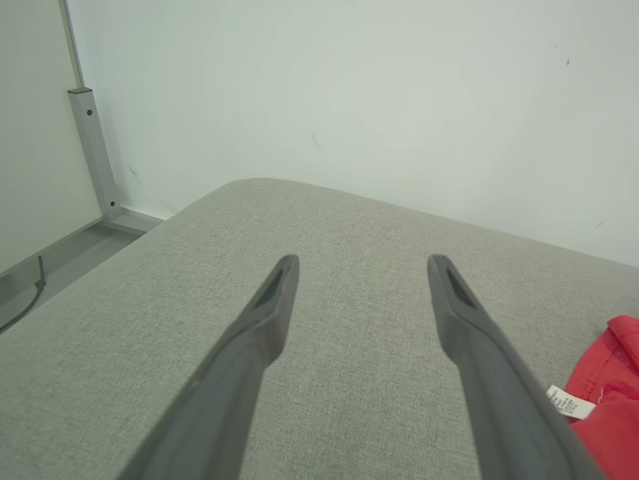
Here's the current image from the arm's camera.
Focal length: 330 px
Depth of the surface at x=173, y=379 from the viewer?
A: 225 mm B: 107 mm
A: 225 mm
Between the surface at x=415, y=343 and the surface at x=255, y=143, what's closest to the camera?
A: the surface at x=415, y=343 B: the surface at x=255, y=143
A: the surface at x=415, y=343
Which is closer: the surface at x=160, y=108, the surface at x=484, y=408?
A: the surface at x=160, y=108 B: the surface at x=484, y=408
B: the surface at x=484, y=408
Between the surface at x=329, y=339 and the surface at x=11, y=103, what's closest to the camera?
A: the surface at x=329, y=339 B: the surface at x=11, y=103
A: the surface at x=329, y=339
How far are the surface at x=11, y=103 and the surface at x=160, y=108 from each other?
A: 358 mm B: 230 mm
B: 230 mm
